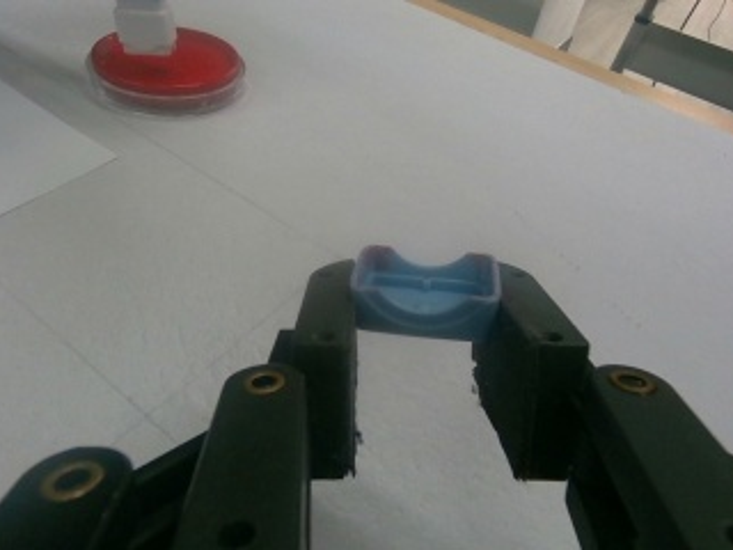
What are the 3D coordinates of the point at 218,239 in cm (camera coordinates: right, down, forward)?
(-5.8, -1.4, 19.8)

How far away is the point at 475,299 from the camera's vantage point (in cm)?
9.0

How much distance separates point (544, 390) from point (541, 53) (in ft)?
1.511

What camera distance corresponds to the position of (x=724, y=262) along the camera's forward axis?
243 mm

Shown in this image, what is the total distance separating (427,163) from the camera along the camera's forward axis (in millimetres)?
260

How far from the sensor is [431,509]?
13.9cm

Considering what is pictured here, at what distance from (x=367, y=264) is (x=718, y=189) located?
29.2cm

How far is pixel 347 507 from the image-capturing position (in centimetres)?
13.6

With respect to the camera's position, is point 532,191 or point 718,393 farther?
point 532,191

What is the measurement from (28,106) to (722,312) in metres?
0.333

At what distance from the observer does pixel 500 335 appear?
87 mm

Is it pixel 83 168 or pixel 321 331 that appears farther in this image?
pixel 83 168

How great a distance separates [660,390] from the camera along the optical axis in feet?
0.224

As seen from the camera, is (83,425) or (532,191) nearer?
(83,425)

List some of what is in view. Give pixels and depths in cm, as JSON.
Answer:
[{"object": "stamp", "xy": [143, 24], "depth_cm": 23.9}, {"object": "small blue cap", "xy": [422, 294], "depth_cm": 9.3}]

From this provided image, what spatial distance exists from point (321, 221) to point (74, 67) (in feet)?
0.574

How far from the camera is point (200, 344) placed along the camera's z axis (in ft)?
0.538

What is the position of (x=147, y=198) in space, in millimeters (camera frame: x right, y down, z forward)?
(-91, -32, 208)
